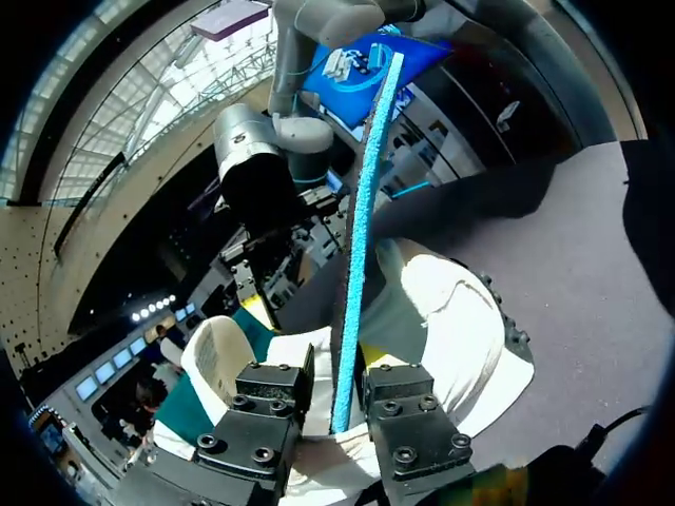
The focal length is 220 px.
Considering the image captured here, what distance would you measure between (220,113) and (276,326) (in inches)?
14.80

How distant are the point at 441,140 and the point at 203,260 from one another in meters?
5.634

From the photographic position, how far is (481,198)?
30.5 cm

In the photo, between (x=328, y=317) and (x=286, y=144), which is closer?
(x=286, y=144)

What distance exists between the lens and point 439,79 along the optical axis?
1.097 metres

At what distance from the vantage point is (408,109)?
264.3 centimetres

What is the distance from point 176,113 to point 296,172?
5650mm

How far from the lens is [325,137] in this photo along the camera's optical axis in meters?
0.338

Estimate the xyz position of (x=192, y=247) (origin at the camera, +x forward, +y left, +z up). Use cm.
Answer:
(487.1, 365.7, 28.4)

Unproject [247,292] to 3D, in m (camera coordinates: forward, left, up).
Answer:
(0.195, 0.082, -0.032)

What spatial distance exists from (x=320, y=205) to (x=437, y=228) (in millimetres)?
247

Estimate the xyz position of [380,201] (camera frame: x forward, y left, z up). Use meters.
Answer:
(1.725, -0.357, 0.452)

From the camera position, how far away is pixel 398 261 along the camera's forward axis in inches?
3.96

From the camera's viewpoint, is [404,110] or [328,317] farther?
[404,110]

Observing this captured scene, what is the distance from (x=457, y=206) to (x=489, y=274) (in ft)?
0.719

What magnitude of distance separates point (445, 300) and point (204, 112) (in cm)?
586.1

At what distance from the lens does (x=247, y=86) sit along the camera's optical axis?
3.920 metres

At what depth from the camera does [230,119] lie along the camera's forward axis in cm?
27.7

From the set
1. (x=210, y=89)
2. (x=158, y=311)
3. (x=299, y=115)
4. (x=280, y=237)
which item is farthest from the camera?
(x=158, y=311)

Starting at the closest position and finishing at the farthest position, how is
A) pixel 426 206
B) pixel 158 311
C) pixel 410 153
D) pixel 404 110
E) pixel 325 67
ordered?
pixel 426 206 → pixel 325 67 → pixel 410 153 → pixel 404 110 → pixel 158 311

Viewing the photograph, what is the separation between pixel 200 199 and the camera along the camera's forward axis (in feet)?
15.725

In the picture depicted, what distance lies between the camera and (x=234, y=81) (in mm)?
3624

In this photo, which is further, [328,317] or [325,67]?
[325,67]
